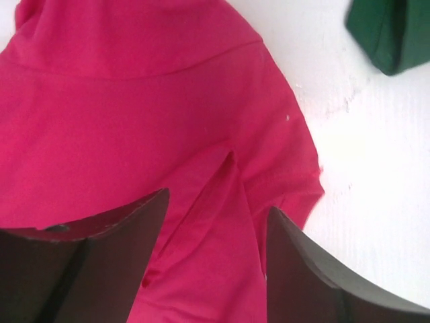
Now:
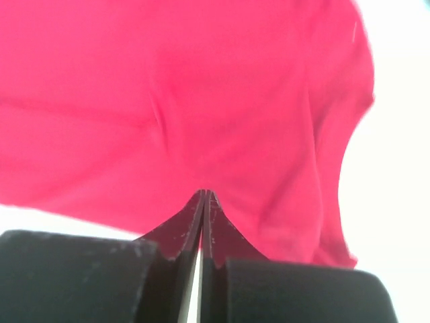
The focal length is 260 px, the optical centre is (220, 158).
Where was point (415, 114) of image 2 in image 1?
[348, 177]
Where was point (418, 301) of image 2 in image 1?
out of view
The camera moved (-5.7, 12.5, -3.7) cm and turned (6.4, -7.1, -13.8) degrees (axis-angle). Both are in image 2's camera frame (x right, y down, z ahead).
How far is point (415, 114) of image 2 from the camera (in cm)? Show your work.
Match in image 1: (348, 177)
Lens distortion: small
Without the rotation = (348, 177) rotated by (-6.4, 7.1, 13.8) degrees = (381, 246)
Parallax in y = 246 - 114 = 132 px
Pixels from centre = 246 - 158 = 88 px
Depth = (focal length * move down - pixels from centre * move ahead) / parallax = (260 * 12.5 - 88 * (-3.7)) / 132 = (3250 - (-325.6)) / 132 = 3575.6 / 132 = 27.1 cm
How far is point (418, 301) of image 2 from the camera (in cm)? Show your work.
Match in image 1: out of view, so can't triangulate
Depth by eye: about 29.4 cm
